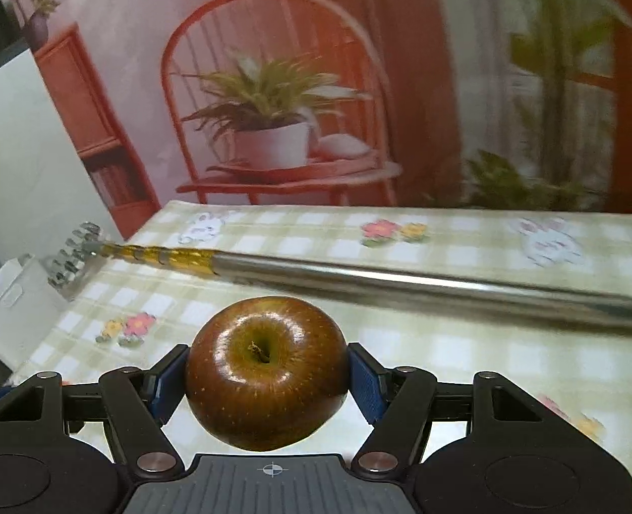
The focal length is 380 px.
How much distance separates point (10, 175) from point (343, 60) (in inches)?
54.43

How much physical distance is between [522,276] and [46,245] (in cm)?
163.5

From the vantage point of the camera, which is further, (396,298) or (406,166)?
(406,166)

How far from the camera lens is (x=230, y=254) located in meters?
0.48

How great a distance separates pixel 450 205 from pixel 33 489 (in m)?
0.79

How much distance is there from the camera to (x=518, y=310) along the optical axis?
323 mm

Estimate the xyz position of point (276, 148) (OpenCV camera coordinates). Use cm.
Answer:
(-7.9, -22.4, 75.3)

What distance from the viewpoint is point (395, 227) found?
50.2cm

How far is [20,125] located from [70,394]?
155.4cm

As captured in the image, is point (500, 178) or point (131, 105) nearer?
point (500, 178)

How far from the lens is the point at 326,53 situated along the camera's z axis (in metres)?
0.60

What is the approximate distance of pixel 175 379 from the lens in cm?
10.2

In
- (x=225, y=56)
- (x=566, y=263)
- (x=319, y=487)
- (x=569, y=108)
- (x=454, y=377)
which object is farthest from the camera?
(x=225, y=56)

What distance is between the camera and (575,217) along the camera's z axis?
43.5 cm

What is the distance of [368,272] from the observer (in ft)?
1.30

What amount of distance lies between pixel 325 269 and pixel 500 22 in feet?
1.65

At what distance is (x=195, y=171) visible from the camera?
0.84m

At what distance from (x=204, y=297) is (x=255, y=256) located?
0.09 metres

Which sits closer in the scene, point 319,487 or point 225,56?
point 319,487

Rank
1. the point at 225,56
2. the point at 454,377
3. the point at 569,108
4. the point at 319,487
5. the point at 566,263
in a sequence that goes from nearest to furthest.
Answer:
the point at 319,487, the point at 454,377, the point at 566,263, the point at 569,108, the point at 225,56

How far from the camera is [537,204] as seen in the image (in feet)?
2.18

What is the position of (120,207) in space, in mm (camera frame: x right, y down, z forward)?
(-550, -145, 965)

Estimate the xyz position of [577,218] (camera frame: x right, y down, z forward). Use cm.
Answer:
(36.5, -5.3, 43.1)
